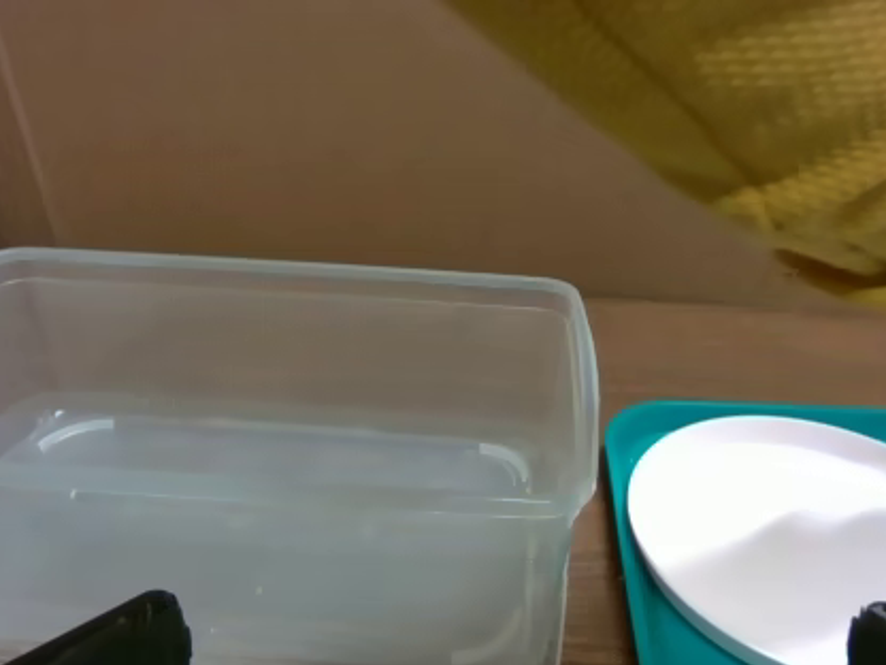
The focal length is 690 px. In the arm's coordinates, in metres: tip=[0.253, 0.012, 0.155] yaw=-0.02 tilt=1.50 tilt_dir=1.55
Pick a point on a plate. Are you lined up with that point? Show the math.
Plate: pixel (797, 523)
Spot straight below the gripper: below the picture
Offset right in the picture ≈ 0.154 m
Offset up in the picture ≈ 0.210 m
Picture right, in the arm's axes = (cos(yaw), sin(yaw)) = (cos(-0.02), sin(-0.02)) = (1.000, -0.020)
Picture up, in the arm's axes = (-sin(yaw), cos(yaw)) = (0.020, 1.000)
Move = offset right * picture right + offset up * picture up = 0.154 * (1.000, -0.020) + 0.210 * (0.020, 1.000) = (0.158, 0.207) m
Target = tip + move = (0.253, 0.012) + (0.158, 0.207) = (0.411, 0.219) m
Distance to move = sqrt(0.158^2 + 0.207^2) = 0.260 m
Lined up (within 0.02 m)? 0.260 >= 0.02, so no
